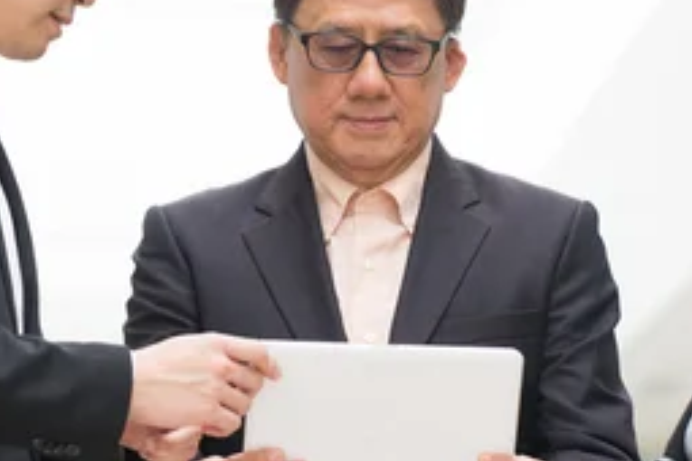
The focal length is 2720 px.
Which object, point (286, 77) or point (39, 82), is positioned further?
point (39, 82)

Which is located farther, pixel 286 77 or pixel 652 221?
pixel 652 221

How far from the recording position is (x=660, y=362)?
22.3 metres

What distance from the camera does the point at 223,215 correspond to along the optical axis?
4390mm

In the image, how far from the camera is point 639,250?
18676 millimetres

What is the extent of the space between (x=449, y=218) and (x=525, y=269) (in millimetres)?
150

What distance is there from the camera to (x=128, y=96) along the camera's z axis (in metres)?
18.2

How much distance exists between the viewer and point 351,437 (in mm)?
3804

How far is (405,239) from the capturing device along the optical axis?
4.38 metres

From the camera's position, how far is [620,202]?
17.9 m

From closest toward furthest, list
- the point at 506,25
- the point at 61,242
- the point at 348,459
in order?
the point at 348,459 → the point at 506,25 → the point at 61,242

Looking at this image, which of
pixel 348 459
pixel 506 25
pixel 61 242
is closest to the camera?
pixel 348 459

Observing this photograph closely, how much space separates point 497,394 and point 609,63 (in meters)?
13.3

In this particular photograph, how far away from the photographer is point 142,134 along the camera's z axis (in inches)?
725

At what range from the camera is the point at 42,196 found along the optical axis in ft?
63.0

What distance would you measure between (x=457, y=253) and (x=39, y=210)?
15265 millimetres

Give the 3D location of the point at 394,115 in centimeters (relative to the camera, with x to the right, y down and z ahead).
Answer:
(8, -18, 427)

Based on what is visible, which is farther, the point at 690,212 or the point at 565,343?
the point at 690,212

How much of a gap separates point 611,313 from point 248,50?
1330 cm

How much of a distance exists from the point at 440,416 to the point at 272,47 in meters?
0.87

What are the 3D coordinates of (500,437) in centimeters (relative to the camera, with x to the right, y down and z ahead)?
(22, 29, 385)

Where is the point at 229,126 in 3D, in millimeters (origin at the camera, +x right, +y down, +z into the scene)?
(-778, -697, 18184)

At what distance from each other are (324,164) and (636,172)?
13274 millimetres
